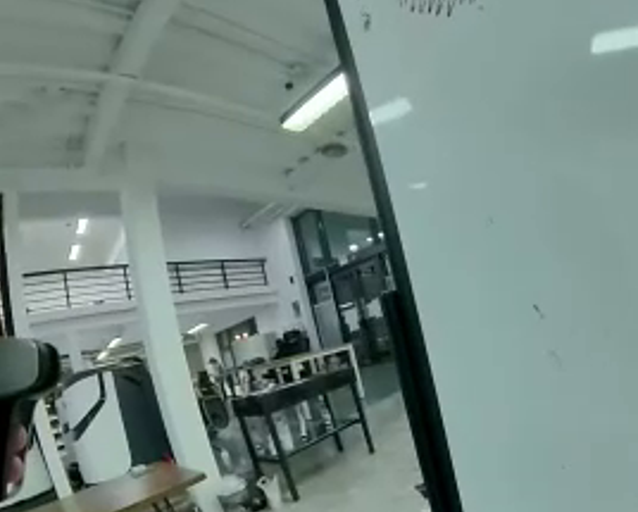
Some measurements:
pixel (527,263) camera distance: 0.3 meters.
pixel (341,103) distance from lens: 2.9 meters.
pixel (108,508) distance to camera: 1.0 meters.
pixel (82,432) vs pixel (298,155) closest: Pixel (82,432).
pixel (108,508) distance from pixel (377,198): 1.4 meters.
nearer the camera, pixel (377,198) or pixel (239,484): Pixel (377,198).
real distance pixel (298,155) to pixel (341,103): 0.8 meters.
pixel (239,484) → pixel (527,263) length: 2.6 meters.
